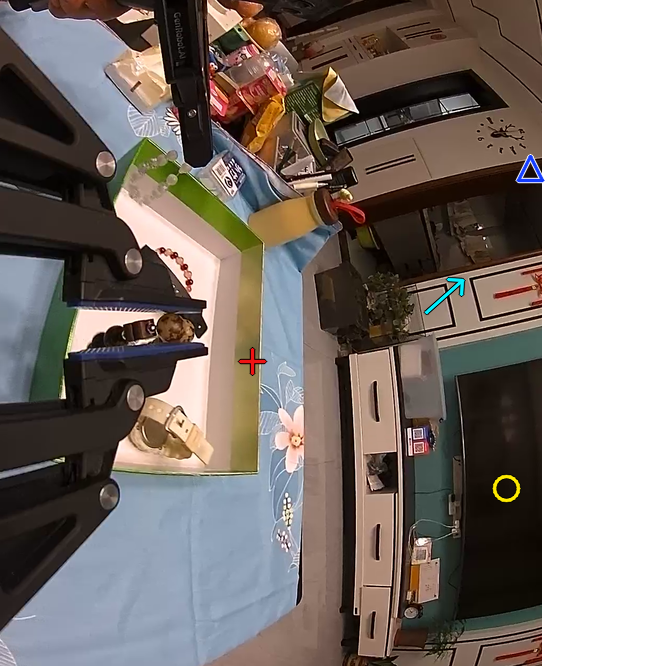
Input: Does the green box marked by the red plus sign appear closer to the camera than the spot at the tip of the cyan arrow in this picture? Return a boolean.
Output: true
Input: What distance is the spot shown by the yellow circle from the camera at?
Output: around 4.4 ft
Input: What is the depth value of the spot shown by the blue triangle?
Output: around 5.9 ft
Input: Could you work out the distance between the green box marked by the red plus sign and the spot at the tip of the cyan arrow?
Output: around 6.9 ft
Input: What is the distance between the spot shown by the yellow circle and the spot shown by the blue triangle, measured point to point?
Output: around 8.2 ft
